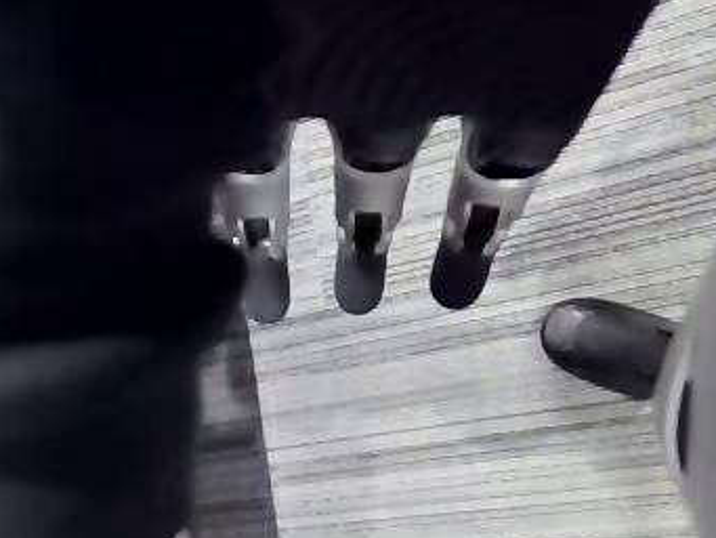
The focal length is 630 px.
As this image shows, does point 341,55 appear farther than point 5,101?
Yes

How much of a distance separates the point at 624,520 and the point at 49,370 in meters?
0.547

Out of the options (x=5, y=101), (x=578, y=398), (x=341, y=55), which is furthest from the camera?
(x=578, y=398)

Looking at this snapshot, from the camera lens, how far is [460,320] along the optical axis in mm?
566

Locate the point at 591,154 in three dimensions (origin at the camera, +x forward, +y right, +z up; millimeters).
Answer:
(549, 188, 89)

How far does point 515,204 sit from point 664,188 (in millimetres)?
447

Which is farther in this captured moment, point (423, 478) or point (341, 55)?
point (423, 478)

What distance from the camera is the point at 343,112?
84 millimetres

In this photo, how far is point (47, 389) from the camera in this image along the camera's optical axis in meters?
0.063

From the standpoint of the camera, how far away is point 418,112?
85 millimetres

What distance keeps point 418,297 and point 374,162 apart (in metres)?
0.462

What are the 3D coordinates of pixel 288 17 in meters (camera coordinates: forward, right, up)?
(0.069, -0.007, 0.025)

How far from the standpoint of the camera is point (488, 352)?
0.555m

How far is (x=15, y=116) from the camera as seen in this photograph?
0.054 m

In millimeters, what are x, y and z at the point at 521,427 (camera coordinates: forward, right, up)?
(539, 142, -137)

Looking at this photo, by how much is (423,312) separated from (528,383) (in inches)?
4.38

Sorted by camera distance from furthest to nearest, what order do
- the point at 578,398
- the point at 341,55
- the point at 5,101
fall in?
the point at 578,398, the point at 341,55, the point at 5,101

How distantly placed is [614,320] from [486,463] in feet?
0.527

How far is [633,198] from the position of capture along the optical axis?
53.4cm

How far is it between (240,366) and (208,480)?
0.126m

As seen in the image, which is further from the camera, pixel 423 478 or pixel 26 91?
pixel 423 478

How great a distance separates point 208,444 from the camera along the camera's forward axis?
63.5cm

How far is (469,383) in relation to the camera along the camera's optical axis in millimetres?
557
